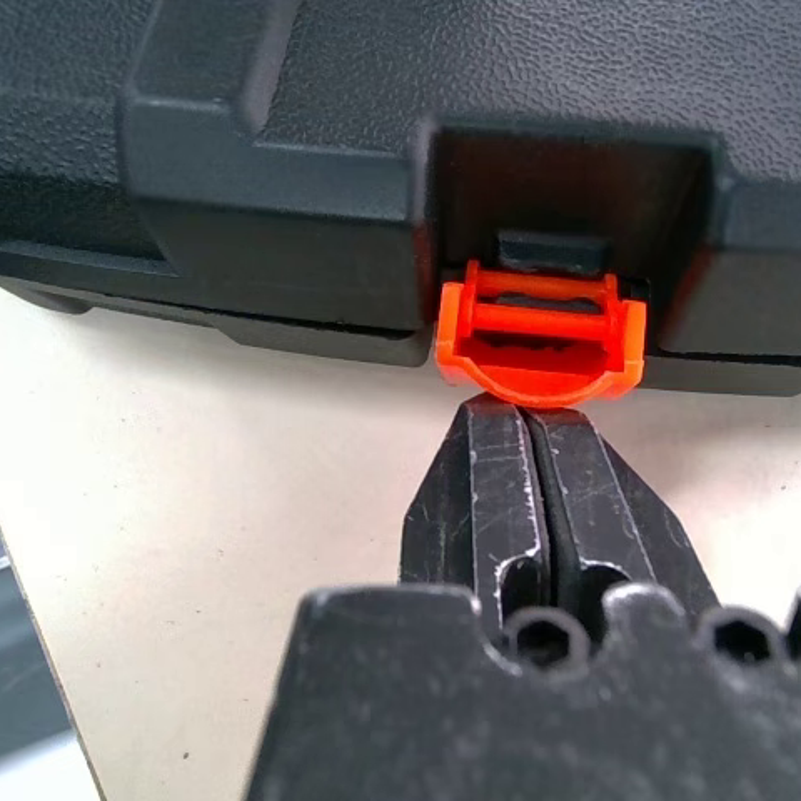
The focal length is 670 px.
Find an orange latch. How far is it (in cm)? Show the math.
Location: (541, 357)
Edge pixels: (439, 327), (643, 349)
Apparent size = √((643 − 439)² + (349 − 327)²) = 205 px
Actual size ≈ 2.6 cm
Distance = focal length × actual size ÷ apparent size = 670 × 2.6 ÷ 205 = 8.5 cm
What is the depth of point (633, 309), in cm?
8.3
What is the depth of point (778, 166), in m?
0.072
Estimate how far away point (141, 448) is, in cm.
13.4
